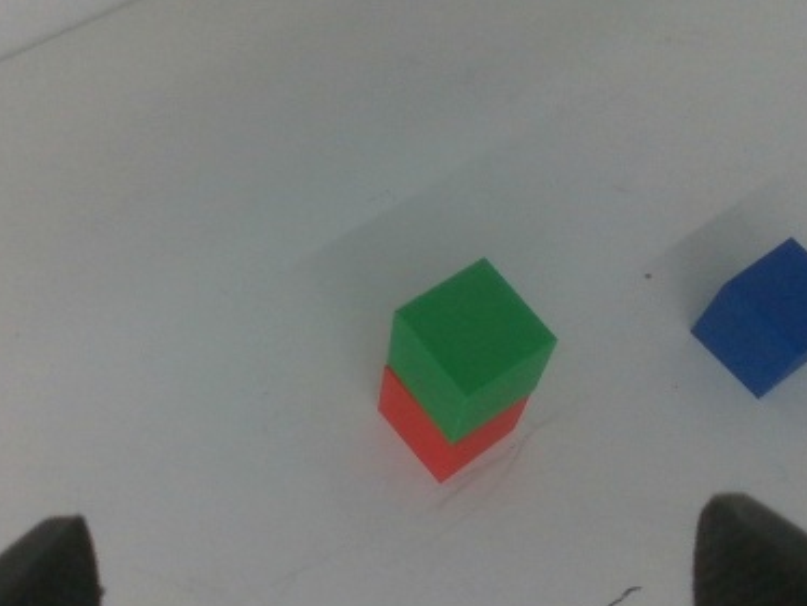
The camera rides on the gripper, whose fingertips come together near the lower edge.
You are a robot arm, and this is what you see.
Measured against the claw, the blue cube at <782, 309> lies right.
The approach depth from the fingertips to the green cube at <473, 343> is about 26.7 cm.
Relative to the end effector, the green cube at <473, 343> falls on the right.
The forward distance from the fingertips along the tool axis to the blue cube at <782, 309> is 33.3 cm.
